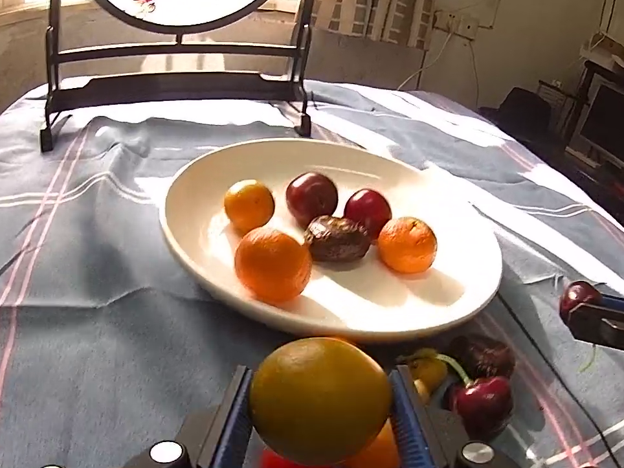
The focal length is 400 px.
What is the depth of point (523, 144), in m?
1.148
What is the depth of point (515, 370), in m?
0.238
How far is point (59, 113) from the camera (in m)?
0.410
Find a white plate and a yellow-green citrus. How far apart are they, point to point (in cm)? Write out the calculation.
White plate: at (474, 269), depth ≈ 28.4 cm
Yellow-green citrus: at (319, 399), depth ≈ 10.0 cm
Gap across the image ≈ 12.2 cm
Depth gap = 28.4 - 10.0 = 18.4 cm
Total distance = √(gap across the image² + depth gap²) = √(12.2² + 18.4²) = 22.1 cm
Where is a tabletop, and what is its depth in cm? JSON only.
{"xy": [66, 308], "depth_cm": 20.8}
